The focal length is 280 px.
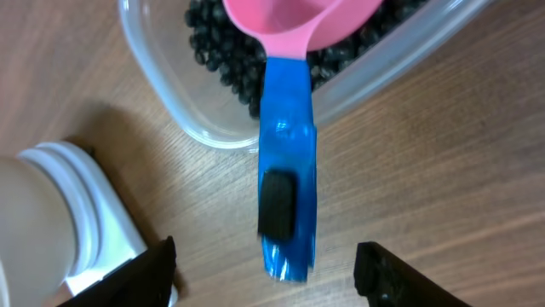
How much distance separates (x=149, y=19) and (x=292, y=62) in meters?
0.090

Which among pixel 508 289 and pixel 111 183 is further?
pixel 111 183

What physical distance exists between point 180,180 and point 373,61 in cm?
19.6

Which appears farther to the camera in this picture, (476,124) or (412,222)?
(412,222)

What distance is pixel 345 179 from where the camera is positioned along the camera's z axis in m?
0.182

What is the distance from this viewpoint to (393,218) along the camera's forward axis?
174 mm

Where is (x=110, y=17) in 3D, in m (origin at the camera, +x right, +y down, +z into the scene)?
(-0.142, -0.120, 0.243)

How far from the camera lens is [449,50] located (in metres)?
0.144

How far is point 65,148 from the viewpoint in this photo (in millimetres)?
278

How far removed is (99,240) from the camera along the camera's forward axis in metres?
0.276

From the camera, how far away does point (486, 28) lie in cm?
13.5

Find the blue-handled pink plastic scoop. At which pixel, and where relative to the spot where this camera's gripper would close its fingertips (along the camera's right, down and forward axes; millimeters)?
(288, 144), offset (6, -38, -5)

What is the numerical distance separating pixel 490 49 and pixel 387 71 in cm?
8.2

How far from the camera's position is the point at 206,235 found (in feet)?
0.809

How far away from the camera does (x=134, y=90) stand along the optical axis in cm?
24.8

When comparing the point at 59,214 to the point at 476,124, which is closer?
the point at 476,124

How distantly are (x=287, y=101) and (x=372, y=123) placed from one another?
0.307 ft

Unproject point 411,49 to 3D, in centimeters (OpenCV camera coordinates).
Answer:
(4.8, -3.5, 9.3)
